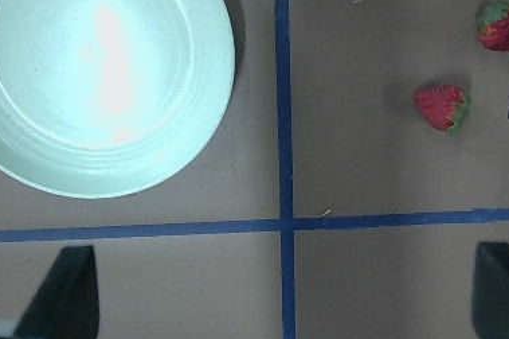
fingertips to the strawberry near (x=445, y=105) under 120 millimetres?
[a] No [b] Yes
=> a
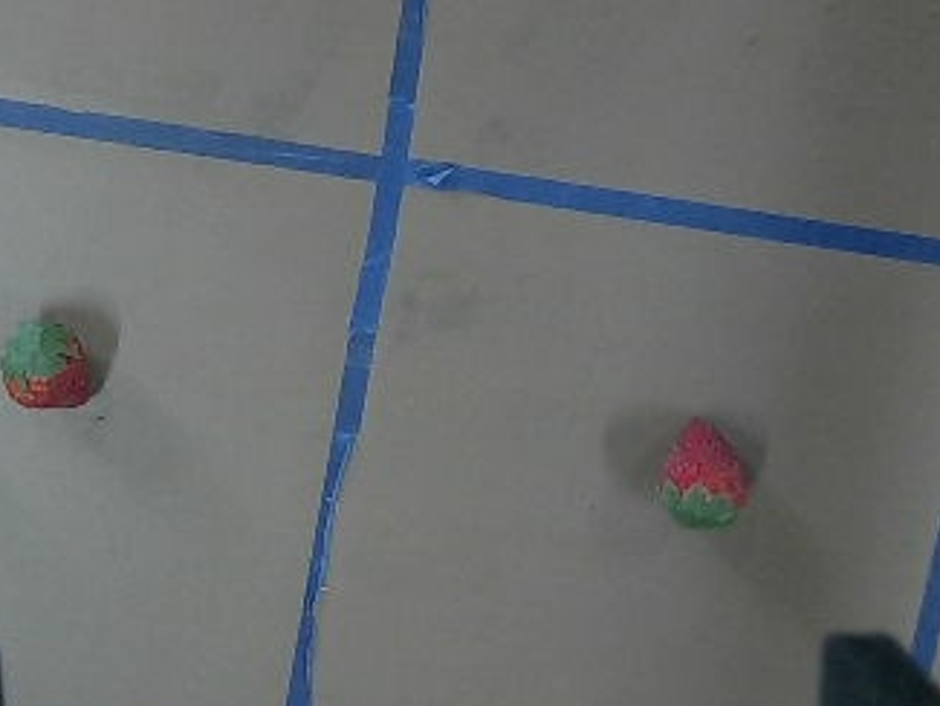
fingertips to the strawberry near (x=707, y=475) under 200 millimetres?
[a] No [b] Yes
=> a
